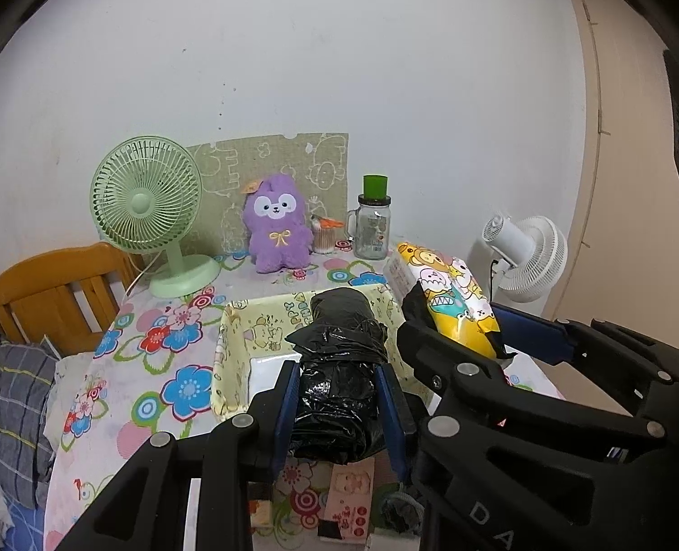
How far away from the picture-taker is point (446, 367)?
8.5 cm

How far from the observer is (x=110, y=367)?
31.4 cm

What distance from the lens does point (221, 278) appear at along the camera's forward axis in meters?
0.561

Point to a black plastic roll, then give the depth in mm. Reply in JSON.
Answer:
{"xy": [339, 379], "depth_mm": 110}

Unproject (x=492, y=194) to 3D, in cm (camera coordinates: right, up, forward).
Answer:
(51.1, 28.1, 80.9)

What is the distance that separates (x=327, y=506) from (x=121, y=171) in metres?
0.532

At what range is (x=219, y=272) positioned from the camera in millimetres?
584

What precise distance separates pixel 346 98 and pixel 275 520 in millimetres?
772

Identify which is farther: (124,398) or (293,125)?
(293,125)

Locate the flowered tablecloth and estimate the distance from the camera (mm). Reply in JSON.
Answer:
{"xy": [152, 379], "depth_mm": 309}

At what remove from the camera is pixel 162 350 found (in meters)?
0.362

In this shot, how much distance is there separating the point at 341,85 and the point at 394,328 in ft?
1.917

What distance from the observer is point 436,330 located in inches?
4.29

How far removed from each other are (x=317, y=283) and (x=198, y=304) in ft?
0.769

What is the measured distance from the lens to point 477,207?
817 millimetres

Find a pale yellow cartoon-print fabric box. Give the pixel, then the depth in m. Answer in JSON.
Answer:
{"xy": [231, 366], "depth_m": 0.246}

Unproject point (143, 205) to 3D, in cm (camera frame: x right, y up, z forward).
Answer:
(-31.6, 12.2, 36.2)

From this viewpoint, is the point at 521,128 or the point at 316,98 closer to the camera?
the point at 316,98

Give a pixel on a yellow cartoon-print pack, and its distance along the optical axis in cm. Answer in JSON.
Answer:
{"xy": [450, 298], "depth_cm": 11.9}

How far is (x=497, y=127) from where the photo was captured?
0.699 metres
